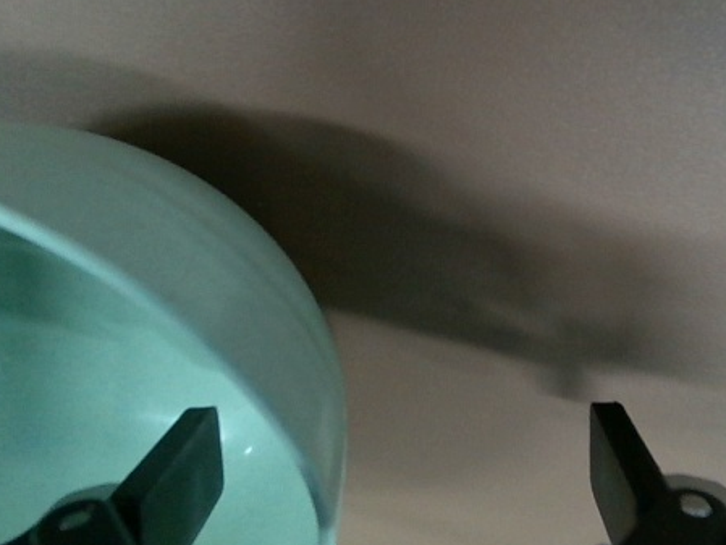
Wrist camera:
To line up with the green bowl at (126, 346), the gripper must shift left.
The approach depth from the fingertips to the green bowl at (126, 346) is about 2.0 cm.
